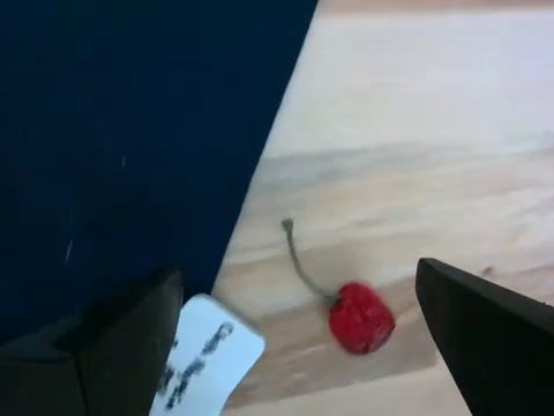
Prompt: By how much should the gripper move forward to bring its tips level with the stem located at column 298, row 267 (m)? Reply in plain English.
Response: Measured along the approach axis, the fingertips are short of the stem located at column 298, row 267 by 0.021 m.

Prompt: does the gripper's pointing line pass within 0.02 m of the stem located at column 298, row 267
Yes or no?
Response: yes

